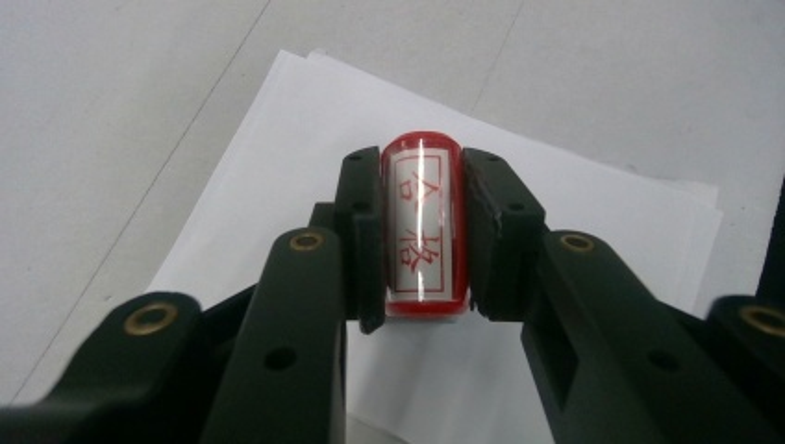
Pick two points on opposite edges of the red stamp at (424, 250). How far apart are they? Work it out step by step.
Actual size ≈ 4.8 cm
Opposite edges: (421, 131), (427, 316)
Apparent size = √((427 − 421)² + (316 − 131)²) = 185 px
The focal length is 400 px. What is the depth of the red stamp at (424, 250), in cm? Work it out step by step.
Distance from the camera = focal length × actual size / apparent size = 400 × 4.8 / 185 = 10.4 cm
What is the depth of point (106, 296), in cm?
13.2
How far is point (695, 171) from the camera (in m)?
0.141
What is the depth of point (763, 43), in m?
0.153
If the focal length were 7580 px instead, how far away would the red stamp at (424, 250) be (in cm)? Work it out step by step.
Distance from the camera = focal length × actual size / apparent size = 7580 × 4.8 / 185 = 196.7 cm
